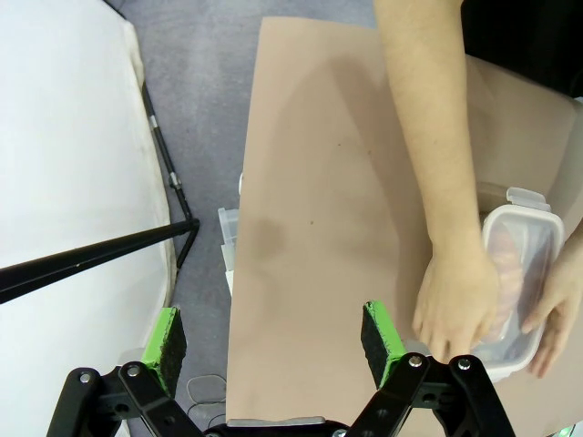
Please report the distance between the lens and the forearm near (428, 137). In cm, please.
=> 24.3
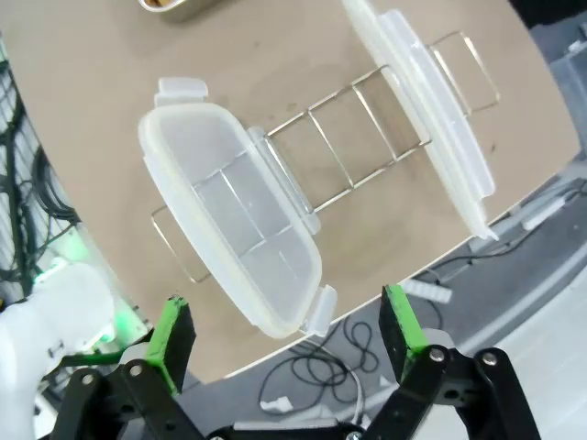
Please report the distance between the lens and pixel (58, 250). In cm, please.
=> 51.4
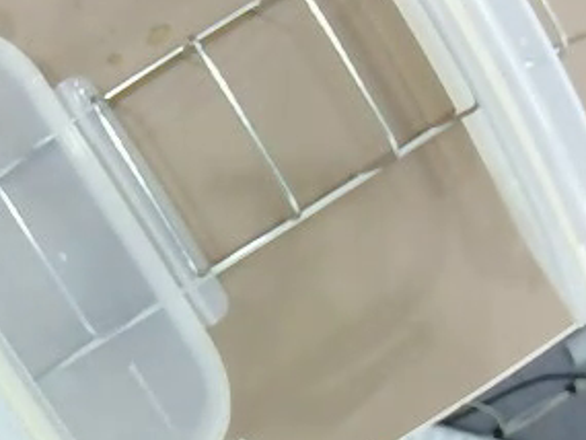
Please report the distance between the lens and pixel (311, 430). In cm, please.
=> 34.7
